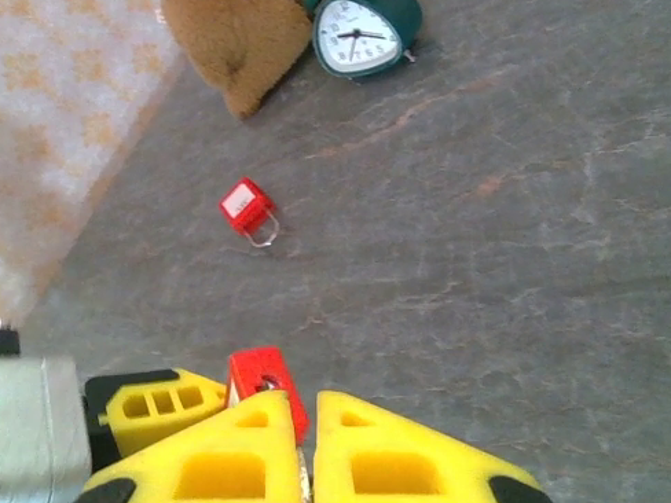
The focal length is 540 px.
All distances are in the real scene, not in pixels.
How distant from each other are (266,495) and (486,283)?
27.6 cm

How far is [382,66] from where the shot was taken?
0.463m

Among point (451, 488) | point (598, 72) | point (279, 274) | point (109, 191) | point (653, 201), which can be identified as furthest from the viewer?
point (109, 191)

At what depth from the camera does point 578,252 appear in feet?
0.984

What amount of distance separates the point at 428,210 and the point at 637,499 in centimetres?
20.1

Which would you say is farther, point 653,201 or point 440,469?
point 653,201

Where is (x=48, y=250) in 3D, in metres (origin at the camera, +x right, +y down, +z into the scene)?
(-0.401, -0.001, 0.731)

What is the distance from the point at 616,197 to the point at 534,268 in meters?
0.060

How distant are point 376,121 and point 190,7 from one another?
0.219 meters

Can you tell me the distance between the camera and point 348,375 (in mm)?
344

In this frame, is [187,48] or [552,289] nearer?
[552,289]

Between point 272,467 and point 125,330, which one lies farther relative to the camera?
point 125,330

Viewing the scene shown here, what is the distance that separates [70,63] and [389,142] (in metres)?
0.539

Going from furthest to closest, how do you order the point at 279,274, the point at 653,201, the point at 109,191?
the point at 109,191
the point at 279,274
the point at 653,201

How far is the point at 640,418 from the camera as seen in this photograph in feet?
0.812

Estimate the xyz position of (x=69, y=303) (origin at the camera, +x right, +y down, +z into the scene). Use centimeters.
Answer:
(-30.7, 5.9, 60.7)

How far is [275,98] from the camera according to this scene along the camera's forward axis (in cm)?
57.1

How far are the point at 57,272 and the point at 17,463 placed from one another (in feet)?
1.981

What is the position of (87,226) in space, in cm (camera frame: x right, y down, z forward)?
(-32.5, -3.3, 68.4)

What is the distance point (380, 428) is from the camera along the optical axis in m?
0.078

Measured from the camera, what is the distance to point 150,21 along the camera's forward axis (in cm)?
80.3

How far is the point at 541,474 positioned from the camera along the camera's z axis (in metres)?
0.258

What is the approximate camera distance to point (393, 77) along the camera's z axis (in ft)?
1.548
